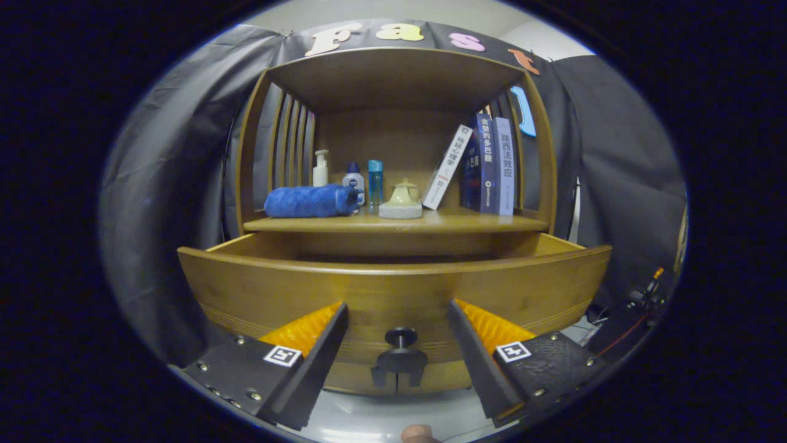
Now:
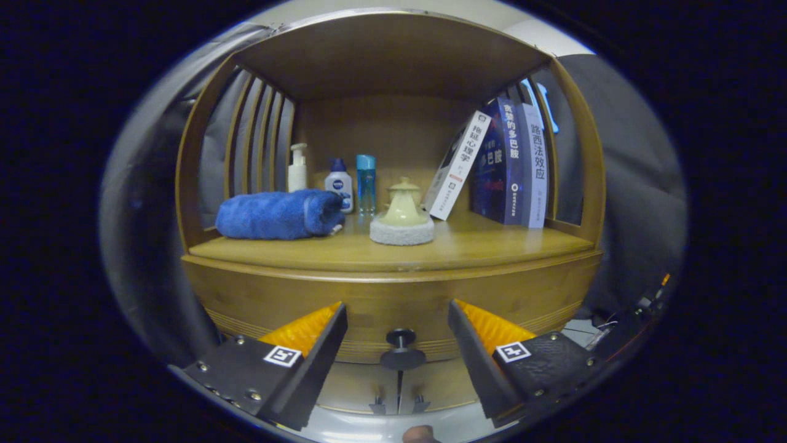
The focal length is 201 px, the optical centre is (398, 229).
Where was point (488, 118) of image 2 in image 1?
[470, 130]
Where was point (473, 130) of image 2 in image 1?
[457, 141]
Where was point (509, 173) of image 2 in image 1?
[483, 173]
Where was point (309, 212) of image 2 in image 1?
[339, 198]
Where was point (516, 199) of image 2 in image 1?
[489, 192]
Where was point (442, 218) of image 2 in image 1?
[433, 208]
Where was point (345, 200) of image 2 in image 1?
[359, 195]
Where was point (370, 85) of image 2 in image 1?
[378, 102]
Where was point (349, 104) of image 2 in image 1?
[361, 117]
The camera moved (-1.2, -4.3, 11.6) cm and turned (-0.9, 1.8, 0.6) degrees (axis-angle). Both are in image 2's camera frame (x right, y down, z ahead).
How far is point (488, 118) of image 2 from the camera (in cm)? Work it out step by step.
Match in image 1: (470, 130)
Lens distortion: too large to triangulate
Depth ~ 29.5 cm
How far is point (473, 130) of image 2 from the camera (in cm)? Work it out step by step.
Match in image 1: (457, 141)
Lens distortion: too large to triangulate
Depth ~ 30.5 cm
